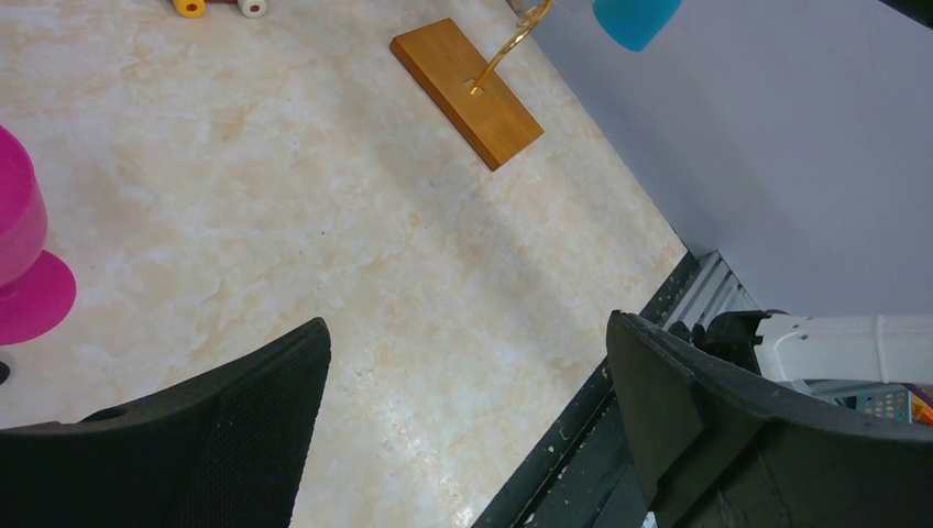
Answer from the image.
how far ahead along the gripper direction is the pink goblet
(1) 235 mm
(2) 109 mm
2

If the gripper were to line up with the pink goblet, would it shift left or right?
(1) right
(2) left
2

